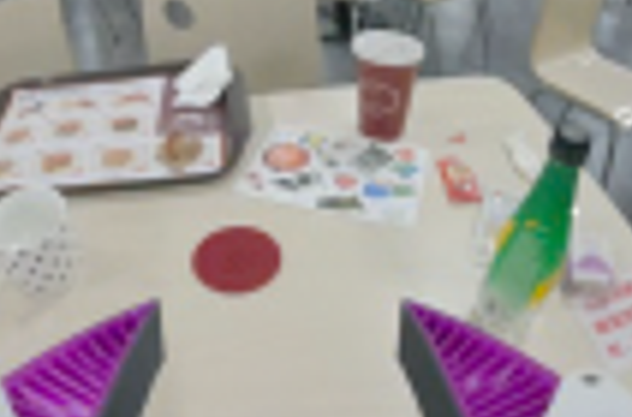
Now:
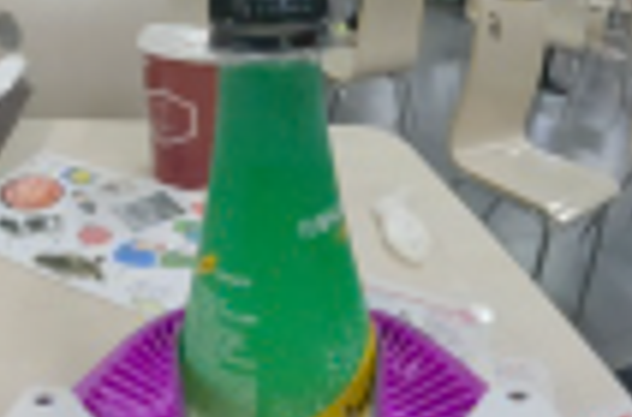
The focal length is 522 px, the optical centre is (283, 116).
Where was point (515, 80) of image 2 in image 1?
[583, 0]
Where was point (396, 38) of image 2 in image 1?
out of view
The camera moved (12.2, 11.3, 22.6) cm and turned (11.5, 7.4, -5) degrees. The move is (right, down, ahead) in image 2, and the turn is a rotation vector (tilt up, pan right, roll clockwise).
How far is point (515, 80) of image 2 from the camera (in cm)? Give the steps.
Match in image 1: (583, 0)
Lens distortion: too large to triangulate
Depth by eye ≈ 136.1 cm
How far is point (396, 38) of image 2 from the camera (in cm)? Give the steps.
Match in image 1: out of view, so can't triangulate
Depth by eye ≈ 192.6 cm
